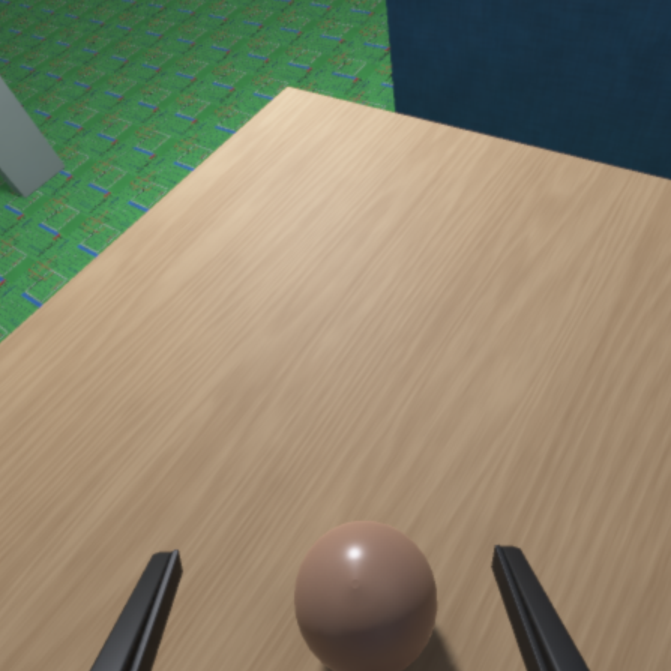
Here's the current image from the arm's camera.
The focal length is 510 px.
Operator: Which is closer to where the photo was taken from, the ball near (365, 601) or pixel (158, 276)?
A. pixel (158, 276)
B. the ball near (365, 601)
Robot: B. the ball near (365, 601)
Operator: Which one is less deep in the scene, pixel (389, 419) or pixel (535, 538)?
A. pixel (389, 419)
B. pixel (535, 538)
Robot: B. pixel (535, 538)
Operator: Has pixel (553, 377) got more than 60 cm of space between it and the camera?
A. Yes
B. No
Robot: B. No
Operator: Tell me which of pixel (583, 0) and pixel (242, 479) sits nearer to the lens.
A. pixel (242, 479)
B. pixel (583, 0)
Robot: A. pixel (242, 479)
Operator: Checking: how far is pixel (99, 427) from my camera right now?
A. 49.8 cm
B. 82.0 cm
C. 30.2 cm
Robot: C. 30.2 cm
Operator: Tell me the distance between pixel (242, 479) and the ball near (365, 601).
A. 51.4 cm
B. 11.2 cm
C. 110.0 cm
D. 24.0 cm
Robot: B. 11.2 cm
Operator: Give an estimate of the distance between pixel (553, 377) and pixel (535, 538).
A. 4.5 cm
B. 8.6 cm
Robot: B. 8.6 cm
Operator: need distance pixel (389, 419) to pixel (158, 276)
A. 9.7 cm
B. 20.2 cm
Robot: B. 20.2 cm
